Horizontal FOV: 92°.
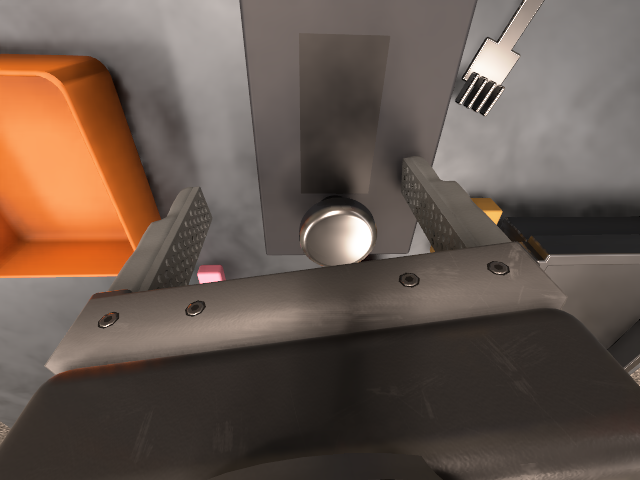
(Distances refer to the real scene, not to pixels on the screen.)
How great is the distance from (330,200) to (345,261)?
0.108ft

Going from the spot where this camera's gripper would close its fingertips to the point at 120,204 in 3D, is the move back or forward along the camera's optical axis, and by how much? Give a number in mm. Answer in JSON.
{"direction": "forward", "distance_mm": 40}

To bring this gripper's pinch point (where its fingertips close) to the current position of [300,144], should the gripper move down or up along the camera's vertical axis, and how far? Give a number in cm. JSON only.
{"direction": "up", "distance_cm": 1.9}

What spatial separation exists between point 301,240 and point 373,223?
35 millimetres

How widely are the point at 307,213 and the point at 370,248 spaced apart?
0.035 meters

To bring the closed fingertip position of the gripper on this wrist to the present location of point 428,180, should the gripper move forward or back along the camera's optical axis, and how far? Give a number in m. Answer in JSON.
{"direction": "back", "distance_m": 0.028}

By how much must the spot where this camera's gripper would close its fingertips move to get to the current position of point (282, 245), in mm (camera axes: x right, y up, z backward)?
(-14, -30, -24)

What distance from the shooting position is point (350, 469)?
4.1 centimetres

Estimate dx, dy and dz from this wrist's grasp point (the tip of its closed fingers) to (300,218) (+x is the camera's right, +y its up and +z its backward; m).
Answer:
(-0.003, -0.014, -0.013)

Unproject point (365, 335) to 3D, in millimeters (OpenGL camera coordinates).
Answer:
(9, -19, -62)

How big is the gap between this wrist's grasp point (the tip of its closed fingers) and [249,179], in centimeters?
9.9

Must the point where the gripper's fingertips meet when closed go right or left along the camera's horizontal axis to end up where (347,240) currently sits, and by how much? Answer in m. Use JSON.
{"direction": "right", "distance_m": 0.021}

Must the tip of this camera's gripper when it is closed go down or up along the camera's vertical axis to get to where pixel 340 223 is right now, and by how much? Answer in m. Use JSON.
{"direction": "down", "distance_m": 0.019}

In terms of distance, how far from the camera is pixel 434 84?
0.135m

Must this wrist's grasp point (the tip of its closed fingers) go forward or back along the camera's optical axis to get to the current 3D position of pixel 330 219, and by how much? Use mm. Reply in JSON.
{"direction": "back", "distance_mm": 22}

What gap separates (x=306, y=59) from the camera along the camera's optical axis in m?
0.126

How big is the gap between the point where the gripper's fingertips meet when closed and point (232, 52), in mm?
105

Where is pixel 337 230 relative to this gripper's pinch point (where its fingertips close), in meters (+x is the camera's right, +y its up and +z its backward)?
(0.016, -0.022, 0.018)

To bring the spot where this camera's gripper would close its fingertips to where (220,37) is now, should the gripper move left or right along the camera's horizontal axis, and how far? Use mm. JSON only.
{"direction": "left", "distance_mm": 51}

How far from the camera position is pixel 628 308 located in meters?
0.318
